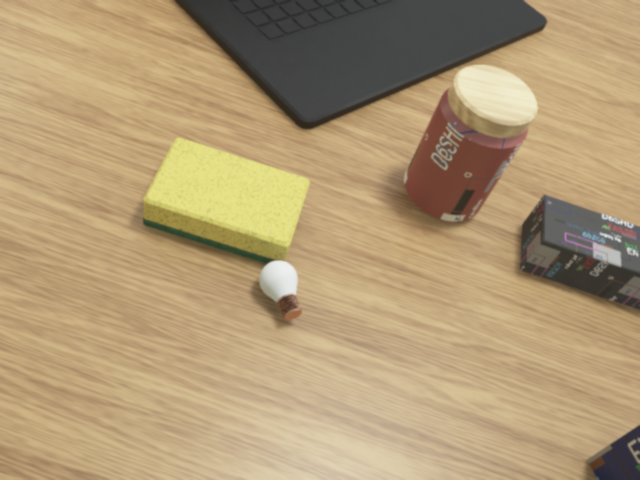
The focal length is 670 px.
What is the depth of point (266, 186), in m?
0.45
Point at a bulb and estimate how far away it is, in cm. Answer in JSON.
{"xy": [281, 287], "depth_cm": 41.1}
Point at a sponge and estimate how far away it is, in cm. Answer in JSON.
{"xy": [225, 202], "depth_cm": 43.2}
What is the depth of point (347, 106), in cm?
54.1
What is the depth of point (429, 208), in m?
0.49
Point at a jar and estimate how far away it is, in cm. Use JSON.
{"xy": [469, 142], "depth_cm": 43.8}
